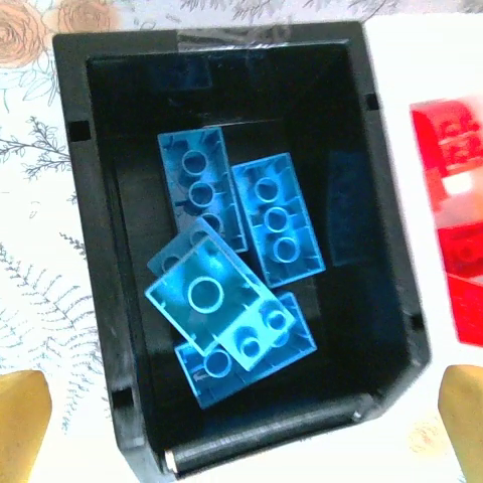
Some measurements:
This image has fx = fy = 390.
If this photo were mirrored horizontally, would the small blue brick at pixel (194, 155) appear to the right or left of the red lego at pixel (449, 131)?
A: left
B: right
B

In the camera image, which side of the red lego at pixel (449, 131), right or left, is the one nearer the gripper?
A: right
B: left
B

